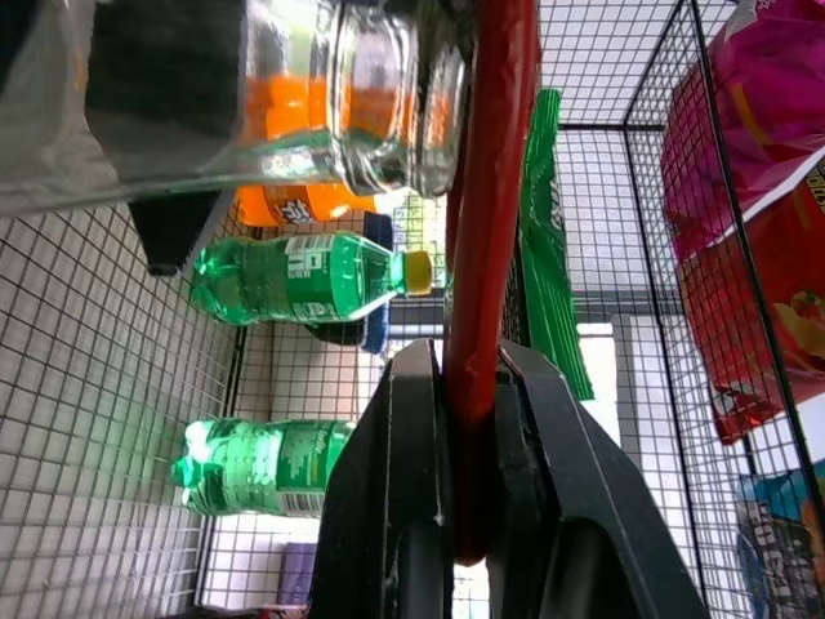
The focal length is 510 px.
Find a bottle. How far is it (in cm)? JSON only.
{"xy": [313, 277], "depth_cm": 29.5}
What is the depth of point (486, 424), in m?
0.068
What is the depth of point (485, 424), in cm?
6.8
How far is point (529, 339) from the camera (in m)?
0.194
